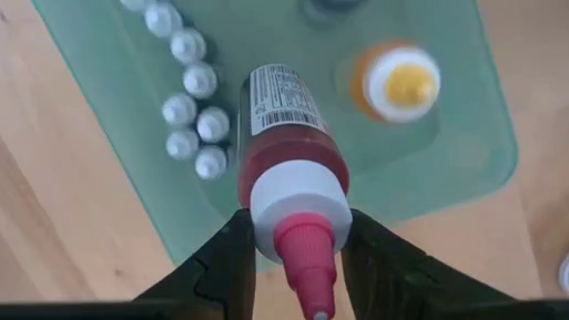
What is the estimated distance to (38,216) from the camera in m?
0.264

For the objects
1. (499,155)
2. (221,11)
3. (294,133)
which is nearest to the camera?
(294,133)

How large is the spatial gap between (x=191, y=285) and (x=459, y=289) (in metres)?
0.046

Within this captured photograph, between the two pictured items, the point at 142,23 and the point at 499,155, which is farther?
the point at 499,155

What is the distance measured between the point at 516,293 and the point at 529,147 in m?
0.113

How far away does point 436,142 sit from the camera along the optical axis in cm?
24.4

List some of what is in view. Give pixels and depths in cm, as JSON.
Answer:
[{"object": "red food coloring bottle", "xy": [282, 154], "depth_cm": 10.3}, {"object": "orange bottle", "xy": [394, 83], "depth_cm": 13.8}]

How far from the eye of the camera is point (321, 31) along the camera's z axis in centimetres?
22.5

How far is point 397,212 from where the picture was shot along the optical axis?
0.846ft

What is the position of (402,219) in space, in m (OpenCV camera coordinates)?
(0.083, 0.043, 0.259)

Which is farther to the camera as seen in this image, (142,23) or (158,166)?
(158,166)

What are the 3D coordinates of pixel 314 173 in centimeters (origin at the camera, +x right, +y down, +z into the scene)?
(0.8, 0.4, 9.7)

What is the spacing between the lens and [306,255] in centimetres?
8.4

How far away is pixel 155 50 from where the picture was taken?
23.0 centimetres

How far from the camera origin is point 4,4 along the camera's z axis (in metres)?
0.224

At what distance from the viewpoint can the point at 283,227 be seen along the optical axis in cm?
9.0

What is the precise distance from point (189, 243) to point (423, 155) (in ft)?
0.585

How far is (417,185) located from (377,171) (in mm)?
30
